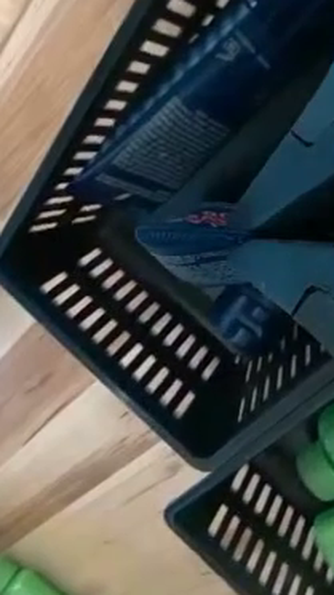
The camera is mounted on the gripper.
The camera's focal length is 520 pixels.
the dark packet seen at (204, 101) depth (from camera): 6.3 inches
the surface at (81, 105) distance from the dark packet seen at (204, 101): 1.5 inches
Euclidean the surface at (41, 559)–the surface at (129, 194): 10.3 inches
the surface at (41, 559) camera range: 13.2 inches
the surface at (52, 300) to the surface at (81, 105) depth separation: 1.6 inches
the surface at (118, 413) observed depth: 10.4 inches
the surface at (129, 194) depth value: 7.5 inches
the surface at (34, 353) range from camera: 10.7 inches
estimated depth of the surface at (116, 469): 11.0 inches
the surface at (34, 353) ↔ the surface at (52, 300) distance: 3.4 inches
